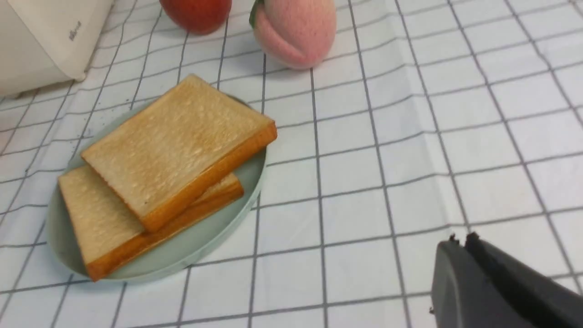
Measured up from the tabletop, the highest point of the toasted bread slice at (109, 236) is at 3.7 cm.
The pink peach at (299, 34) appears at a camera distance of 35.5 cm.
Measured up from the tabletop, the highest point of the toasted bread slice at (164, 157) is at 4.6 cm.
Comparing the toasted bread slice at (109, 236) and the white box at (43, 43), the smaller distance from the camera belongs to the toasted bread slice.
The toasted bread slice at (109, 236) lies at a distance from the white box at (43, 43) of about 25.6 cm.
